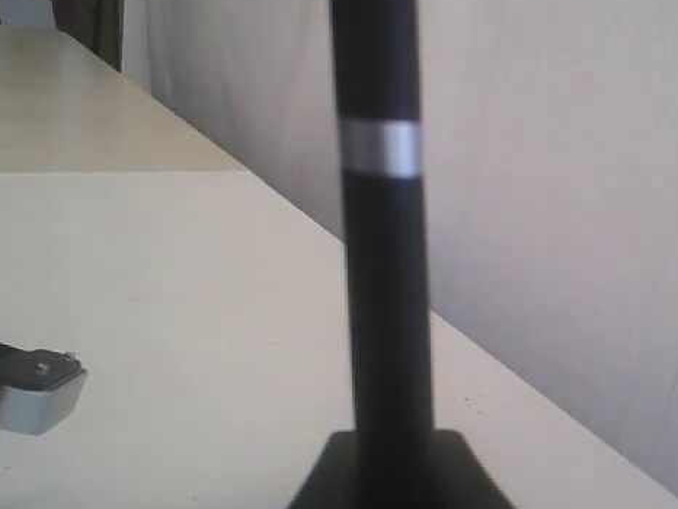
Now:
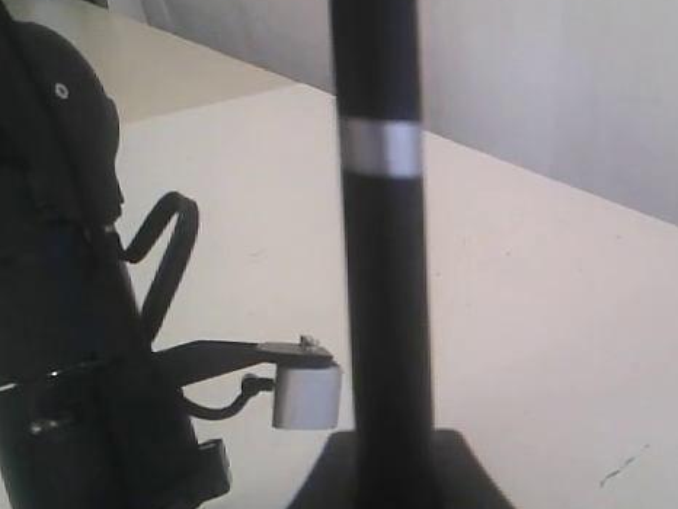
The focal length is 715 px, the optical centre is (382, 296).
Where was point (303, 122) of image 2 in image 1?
[235, 204]
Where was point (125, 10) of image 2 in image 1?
[135, 76]
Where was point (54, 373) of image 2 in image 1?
out of view
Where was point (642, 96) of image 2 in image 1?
[495, 242]
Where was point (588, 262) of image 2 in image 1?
hidden
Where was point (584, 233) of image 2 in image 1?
hidden
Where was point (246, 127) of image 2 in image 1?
[187, 197]
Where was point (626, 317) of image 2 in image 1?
hidden
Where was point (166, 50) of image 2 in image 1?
[153, 119]
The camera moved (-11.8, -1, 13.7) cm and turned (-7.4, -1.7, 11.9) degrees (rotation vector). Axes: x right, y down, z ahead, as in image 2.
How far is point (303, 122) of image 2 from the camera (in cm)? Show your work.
Match in image 1: (235, 204)
Lens distortion: small
With the camera's turn undone = (235, 204) rotated by (7.4, 1.7, -11.9) degrees = (228, 141)
Parallax in x = 228 − 303 = -75 px
Pixels from centre = 228 − 382 = -154 px
Depth = (focal length × move right − pixels from centre × move ahead) / parallax = (715 × (-11.8) − (-154) × 13.7) / (-75) = (-8437 − (-2109.8)) / (-75) = -6327.2 / (-75) = 84.4 cm
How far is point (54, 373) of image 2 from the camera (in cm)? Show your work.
Match in image 1: out of view, so can't triangulate
Estimated depth ≈ 22.6 cm
